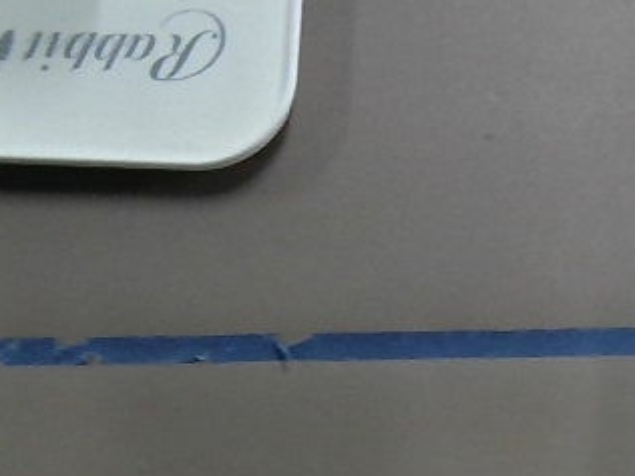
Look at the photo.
1. Estimate depth: the spot at pixel (338, 173). Measure in centimeters. Round it.
It's about 34 centimetres away.
2. Tell me the distance between the camera and the spot at pixel (425, 25). Measure in centimeters. Round it.
Around 35 centimetres.
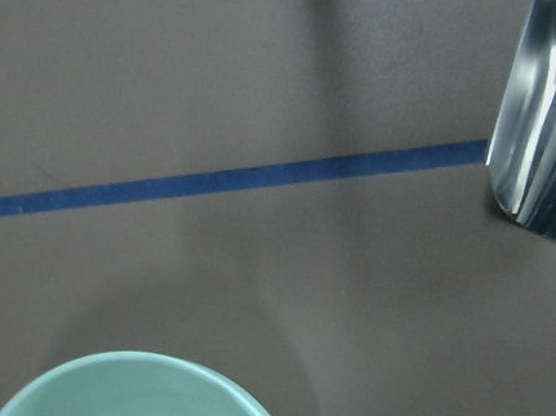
3. Estimate depth: the spot at pixel (263, 352). Measure in centimeters. Round it.
It's about 27 centimetres away.
4. Tell me the distance between the camera and the spot at pixel (252, 326). Measure in centimeters. Round it.
Around 27 centimetres.
